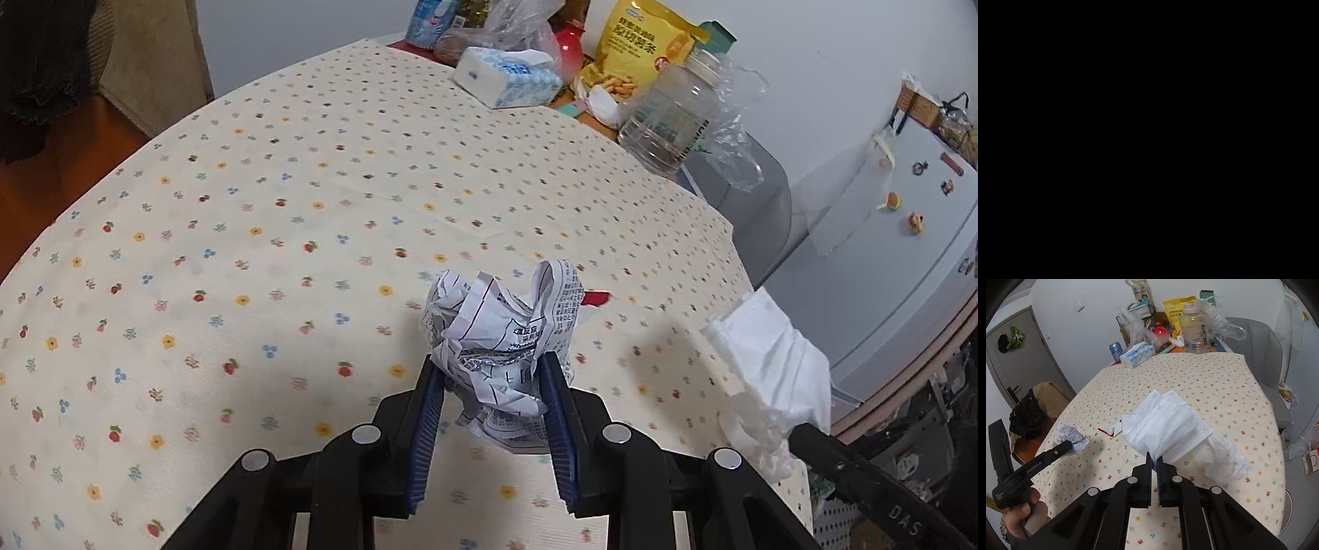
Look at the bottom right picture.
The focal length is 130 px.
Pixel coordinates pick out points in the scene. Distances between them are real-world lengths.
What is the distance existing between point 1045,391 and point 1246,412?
0.841 meters

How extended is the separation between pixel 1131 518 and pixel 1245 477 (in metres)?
0.182

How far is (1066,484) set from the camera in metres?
0.211

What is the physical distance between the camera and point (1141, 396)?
0.345 meters

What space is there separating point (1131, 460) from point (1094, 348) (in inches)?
50.46

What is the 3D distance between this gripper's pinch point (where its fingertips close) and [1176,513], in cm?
9.6

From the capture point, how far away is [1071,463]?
0.250m

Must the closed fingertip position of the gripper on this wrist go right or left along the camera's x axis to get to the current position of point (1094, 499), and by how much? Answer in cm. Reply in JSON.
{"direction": "left", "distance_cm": 3.3}

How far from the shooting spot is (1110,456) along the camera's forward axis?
0.239 meters

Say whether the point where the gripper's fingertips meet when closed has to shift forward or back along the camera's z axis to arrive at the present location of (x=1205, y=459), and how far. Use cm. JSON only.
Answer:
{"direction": "forward", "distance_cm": 3.4}

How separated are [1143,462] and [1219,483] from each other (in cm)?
13.0

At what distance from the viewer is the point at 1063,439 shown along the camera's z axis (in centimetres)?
18.8

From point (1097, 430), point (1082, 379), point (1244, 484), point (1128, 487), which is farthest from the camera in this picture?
point (1082, 379)

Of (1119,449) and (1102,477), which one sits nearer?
(1102,477)

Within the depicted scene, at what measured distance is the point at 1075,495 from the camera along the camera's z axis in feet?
0.623

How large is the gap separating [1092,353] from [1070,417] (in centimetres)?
104.3

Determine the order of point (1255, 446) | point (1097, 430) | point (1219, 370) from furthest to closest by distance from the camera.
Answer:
point (1219, 370) > point (1097, 430) > point (1255, 446)

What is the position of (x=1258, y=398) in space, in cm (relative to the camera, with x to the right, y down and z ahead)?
(25.7, -5.7, 22.6)

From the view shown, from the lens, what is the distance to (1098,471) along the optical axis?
221 millimetres

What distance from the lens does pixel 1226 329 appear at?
1.236ft

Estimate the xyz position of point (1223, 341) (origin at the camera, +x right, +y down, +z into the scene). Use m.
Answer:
(0.450, -0.507, 0.593)

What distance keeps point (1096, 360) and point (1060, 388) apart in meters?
0.755

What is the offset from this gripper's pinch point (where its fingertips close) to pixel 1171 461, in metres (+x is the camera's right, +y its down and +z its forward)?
(0.020, 0.007, 0.008)

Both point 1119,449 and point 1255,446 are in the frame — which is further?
point 1119,449

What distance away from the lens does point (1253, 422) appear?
0.638 ft

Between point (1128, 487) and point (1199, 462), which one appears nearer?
point (1128, 487)

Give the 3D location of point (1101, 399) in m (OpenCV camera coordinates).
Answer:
(-0.175, -0.076, 0.406)
